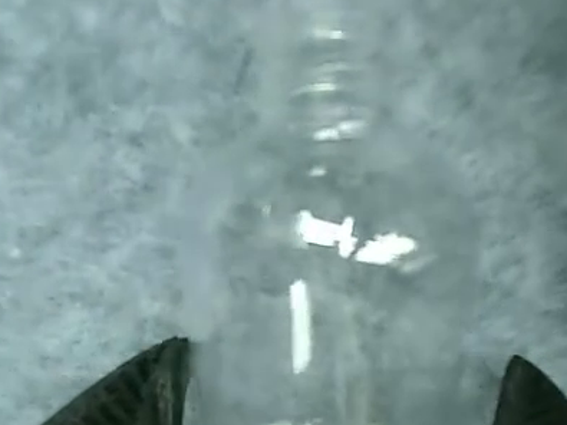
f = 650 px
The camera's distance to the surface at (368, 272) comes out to 11.1 cm.
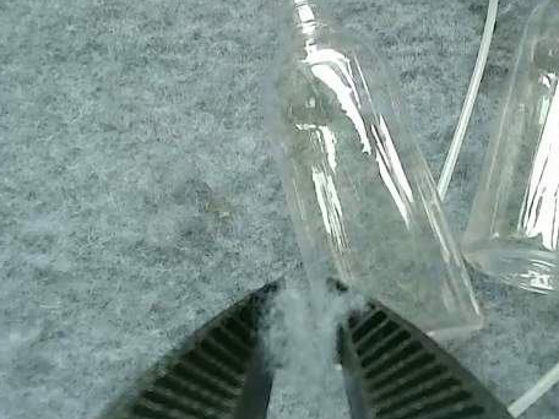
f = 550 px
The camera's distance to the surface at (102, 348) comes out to 17.2 cm.
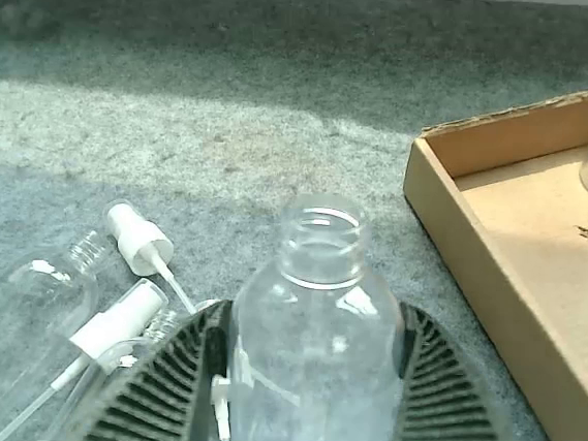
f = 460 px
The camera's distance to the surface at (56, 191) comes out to 27.1 cm.
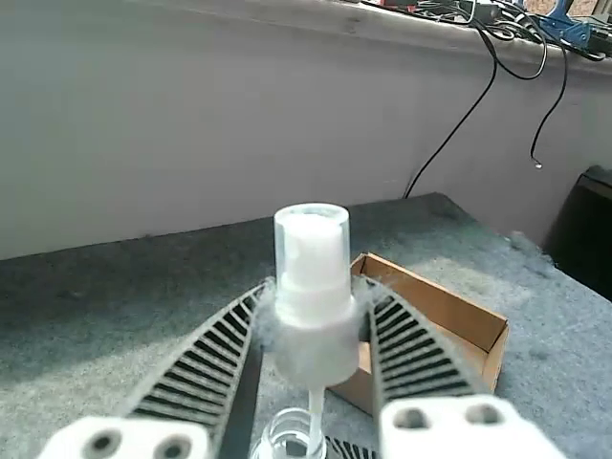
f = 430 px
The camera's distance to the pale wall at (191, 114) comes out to 44.6 cm.
